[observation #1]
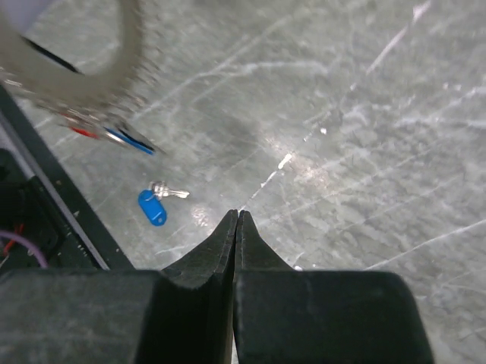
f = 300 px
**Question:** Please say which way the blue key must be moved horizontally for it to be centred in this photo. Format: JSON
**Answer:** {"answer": "right"}

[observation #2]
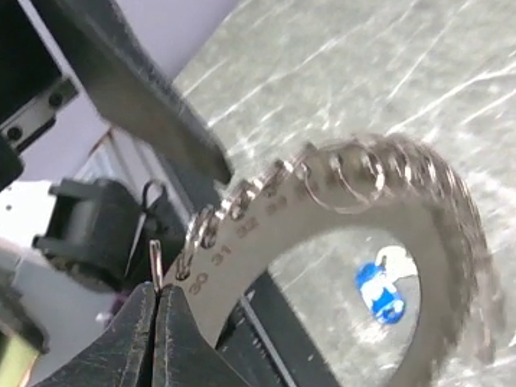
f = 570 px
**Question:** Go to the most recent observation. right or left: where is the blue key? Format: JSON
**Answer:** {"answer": "right"}

